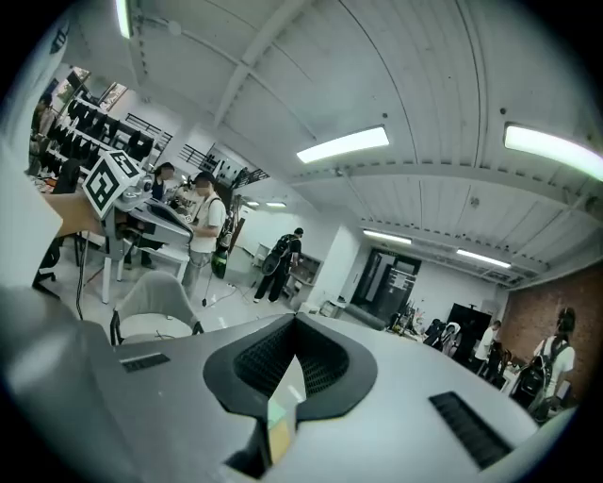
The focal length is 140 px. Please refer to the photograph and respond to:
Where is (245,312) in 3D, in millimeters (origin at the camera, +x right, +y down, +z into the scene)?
(-890, 1167, 2130)

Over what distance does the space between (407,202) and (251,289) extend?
370.4 cm

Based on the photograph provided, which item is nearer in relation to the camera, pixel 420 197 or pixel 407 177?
pixel 407 177

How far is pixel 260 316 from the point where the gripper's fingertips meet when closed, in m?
2.53

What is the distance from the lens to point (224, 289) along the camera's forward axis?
253.6cm

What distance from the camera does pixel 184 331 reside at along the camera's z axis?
1.11 metres

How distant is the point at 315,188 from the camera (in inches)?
128.82

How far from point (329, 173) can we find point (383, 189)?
3.315 feet

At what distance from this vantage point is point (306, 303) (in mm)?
3107

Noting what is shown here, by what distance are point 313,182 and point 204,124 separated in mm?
2304

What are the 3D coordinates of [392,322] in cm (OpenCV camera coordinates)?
(139.3, 119.8, 174.1)

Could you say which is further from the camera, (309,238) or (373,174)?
(309,238)

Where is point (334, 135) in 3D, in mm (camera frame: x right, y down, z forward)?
(461, -1418, 1603)

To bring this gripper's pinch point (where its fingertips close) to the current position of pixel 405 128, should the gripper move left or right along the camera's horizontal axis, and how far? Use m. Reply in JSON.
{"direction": "right", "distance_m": 1.117}

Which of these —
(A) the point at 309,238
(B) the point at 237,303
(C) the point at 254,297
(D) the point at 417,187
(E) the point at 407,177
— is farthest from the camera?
(A) the point at 309,238

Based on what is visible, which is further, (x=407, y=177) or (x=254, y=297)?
(x=254, y=297)

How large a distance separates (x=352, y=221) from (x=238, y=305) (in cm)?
333.7

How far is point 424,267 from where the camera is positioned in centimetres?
348.4

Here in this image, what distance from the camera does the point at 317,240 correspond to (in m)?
3.62

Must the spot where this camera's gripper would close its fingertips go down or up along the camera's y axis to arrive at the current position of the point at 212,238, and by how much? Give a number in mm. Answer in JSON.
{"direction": "up", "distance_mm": 95}

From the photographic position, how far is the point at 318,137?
1.74 metres

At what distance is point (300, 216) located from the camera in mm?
4337

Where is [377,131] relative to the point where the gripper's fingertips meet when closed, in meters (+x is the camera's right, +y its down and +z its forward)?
(0.668, -0.989, 0.830)

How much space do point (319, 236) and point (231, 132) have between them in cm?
301.6

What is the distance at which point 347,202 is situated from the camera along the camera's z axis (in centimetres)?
325.5

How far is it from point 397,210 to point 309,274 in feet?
7.97

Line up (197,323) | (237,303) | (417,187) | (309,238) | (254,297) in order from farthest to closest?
(309,238) → (254,297) → (237,303) → (417,187) → (197,323)
